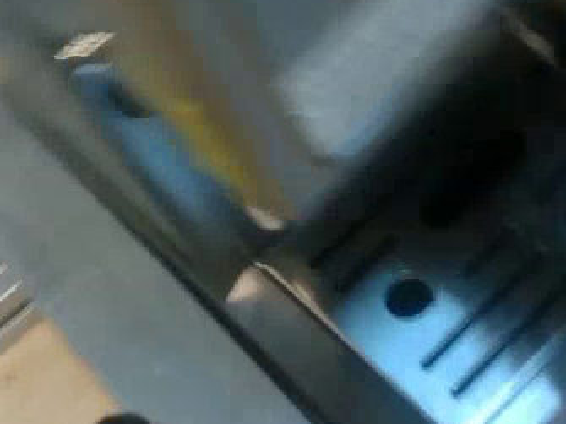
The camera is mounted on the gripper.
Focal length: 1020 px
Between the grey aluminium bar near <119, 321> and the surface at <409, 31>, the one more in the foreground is the surface at <409, 31>.
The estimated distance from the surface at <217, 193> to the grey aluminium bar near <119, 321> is 7.9 cm.
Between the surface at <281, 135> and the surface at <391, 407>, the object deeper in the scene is the surface at <391, 407>.
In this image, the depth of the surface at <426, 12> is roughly 21.0 cm.
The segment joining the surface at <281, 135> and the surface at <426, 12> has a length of 4.0 cm.
